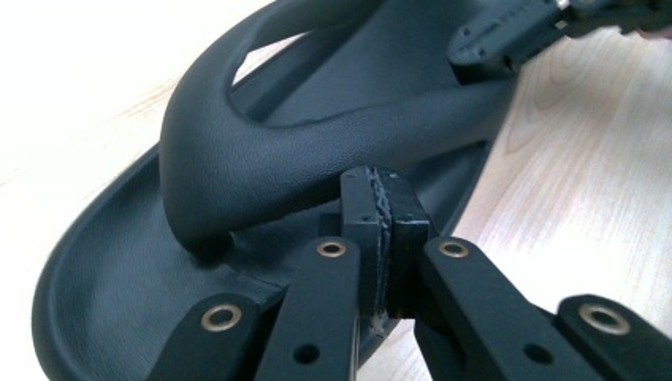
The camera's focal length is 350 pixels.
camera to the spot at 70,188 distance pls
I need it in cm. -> 13.2 cm
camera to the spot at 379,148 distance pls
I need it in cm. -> 10.0 cm
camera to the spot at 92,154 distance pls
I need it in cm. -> 13.8 cm
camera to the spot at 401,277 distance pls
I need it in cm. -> 8.0 cm
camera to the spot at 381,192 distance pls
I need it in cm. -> 8.7 cm
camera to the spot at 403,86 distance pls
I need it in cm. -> 19.0 cm
